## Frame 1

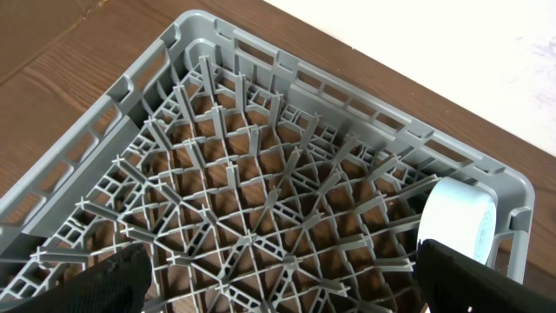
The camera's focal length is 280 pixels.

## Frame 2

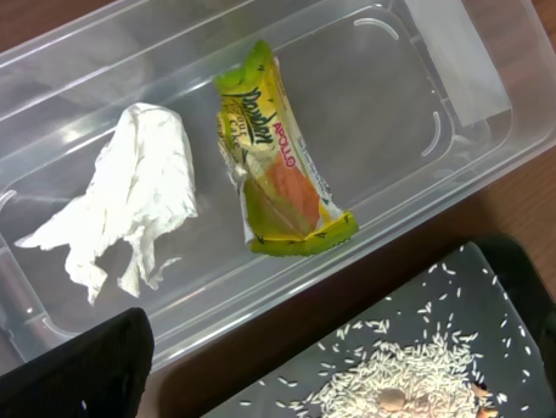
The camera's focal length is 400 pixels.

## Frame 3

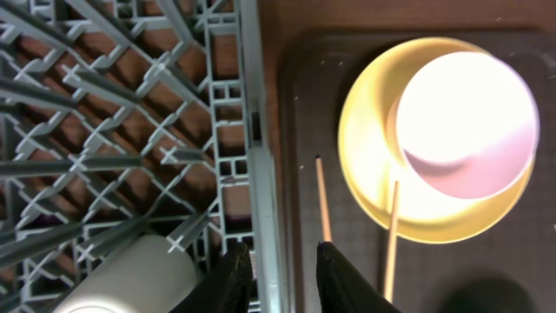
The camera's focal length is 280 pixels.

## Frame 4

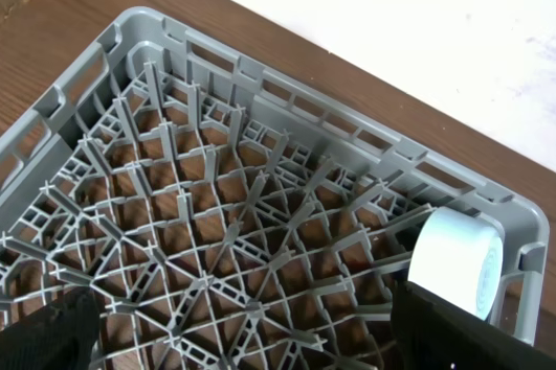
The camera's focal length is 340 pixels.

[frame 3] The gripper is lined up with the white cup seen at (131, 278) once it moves 0.09 metres to the left and 0.07 metres down.
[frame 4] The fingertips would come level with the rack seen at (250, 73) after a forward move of 0.32 metres.
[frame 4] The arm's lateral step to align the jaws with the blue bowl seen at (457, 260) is 0.19 metres to the right.
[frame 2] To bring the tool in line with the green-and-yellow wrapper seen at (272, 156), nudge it left.
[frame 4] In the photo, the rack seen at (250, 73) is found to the right of the gripper.
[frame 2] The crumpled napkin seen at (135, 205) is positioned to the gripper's left.
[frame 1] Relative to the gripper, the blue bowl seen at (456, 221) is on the right.
